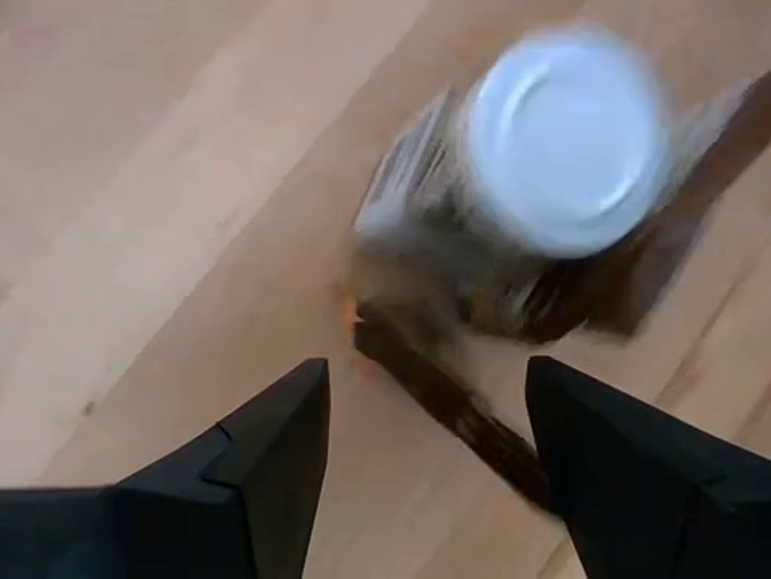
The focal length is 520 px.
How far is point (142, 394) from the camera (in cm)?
18.5
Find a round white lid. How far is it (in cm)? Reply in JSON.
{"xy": [567, 127], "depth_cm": 10.3}
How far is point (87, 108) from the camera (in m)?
0.179
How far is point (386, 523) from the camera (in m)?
0.207
